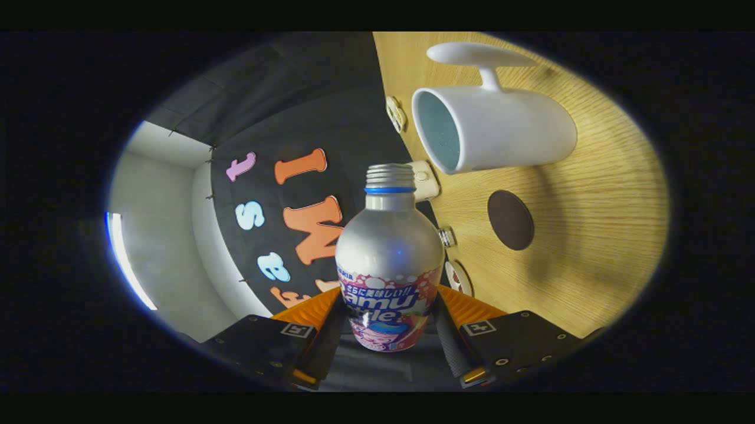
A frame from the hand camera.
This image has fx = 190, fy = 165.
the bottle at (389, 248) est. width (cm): 6.2
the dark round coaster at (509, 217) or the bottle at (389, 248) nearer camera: bottle
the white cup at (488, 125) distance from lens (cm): 8.0
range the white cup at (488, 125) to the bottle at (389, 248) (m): 0.092
